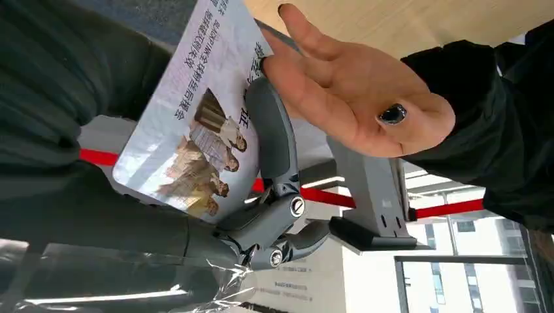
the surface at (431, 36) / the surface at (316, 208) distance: 3.61 meters.
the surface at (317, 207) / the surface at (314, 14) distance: 3.67 meters.
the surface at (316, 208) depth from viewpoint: 3.89 meters.
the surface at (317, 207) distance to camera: 3.90 meters.
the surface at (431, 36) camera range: 0.41 meters.
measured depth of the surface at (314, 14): 0.36 meters.
